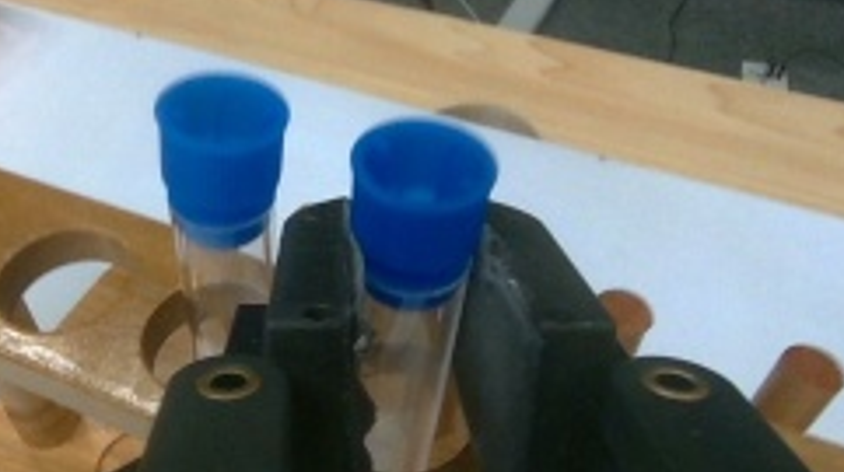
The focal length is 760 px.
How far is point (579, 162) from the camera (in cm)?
27.0
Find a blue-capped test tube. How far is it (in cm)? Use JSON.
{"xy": [222, 113], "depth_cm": 9.4}
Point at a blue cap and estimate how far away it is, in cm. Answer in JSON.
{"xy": [422, 166], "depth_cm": 7.7}
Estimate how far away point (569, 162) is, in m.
0.269
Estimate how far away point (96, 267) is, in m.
0.241
